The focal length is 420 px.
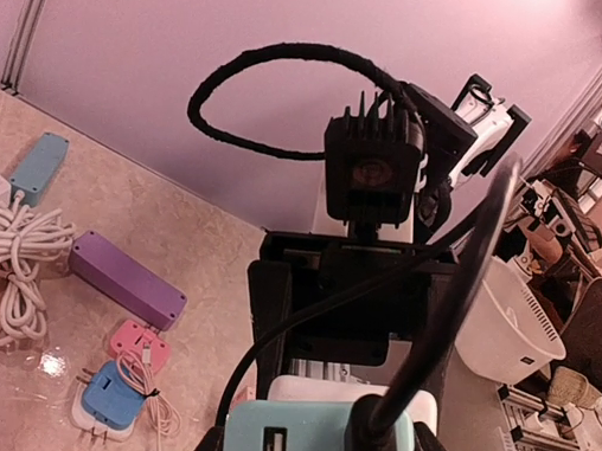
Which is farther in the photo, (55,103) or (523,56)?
(55,103)

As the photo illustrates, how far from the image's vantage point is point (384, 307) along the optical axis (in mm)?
199

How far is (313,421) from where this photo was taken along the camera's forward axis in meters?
0.08

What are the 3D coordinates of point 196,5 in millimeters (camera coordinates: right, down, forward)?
(-186, -389, 656)

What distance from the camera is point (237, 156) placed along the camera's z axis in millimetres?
801

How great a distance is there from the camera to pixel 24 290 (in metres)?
0.37

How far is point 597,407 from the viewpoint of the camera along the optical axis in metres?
0.80

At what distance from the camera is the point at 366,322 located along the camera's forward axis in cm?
20.3

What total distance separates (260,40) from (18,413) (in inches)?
25.95

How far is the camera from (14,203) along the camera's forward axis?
1.545 ft

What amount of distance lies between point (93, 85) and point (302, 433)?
2.771 ft

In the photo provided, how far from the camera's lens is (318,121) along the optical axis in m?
0.75

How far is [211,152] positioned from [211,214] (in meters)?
0.14

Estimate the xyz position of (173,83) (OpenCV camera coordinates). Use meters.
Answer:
(-0.239, -0.266, 0.731)

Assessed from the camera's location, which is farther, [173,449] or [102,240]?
[102,240]

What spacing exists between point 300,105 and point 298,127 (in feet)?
0.14

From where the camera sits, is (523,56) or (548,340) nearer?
(523,56)
